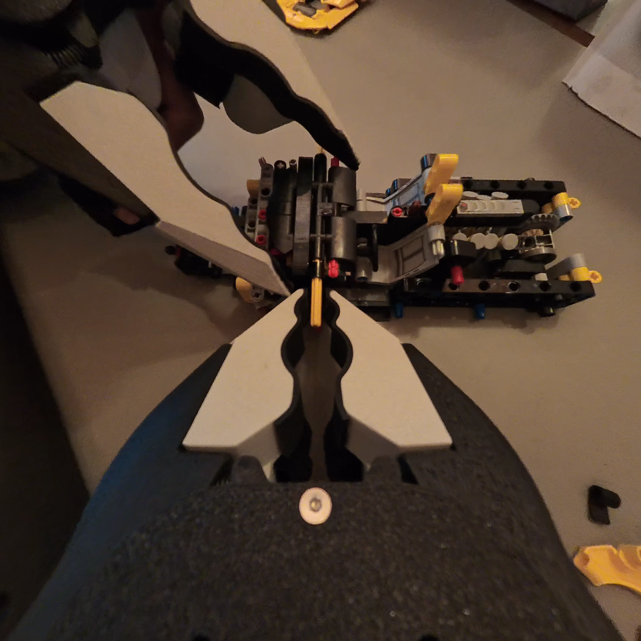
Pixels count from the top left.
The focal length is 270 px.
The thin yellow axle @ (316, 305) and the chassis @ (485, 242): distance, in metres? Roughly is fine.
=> 0.09
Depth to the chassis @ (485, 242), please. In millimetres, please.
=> 135
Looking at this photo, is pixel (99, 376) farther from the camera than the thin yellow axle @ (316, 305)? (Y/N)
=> Y
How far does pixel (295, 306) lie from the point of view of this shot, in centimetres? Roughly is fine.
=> 12
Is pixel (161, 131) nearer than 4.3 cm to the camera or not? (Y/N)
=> N
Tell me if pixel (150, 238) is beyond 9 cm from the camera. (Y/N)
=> Y
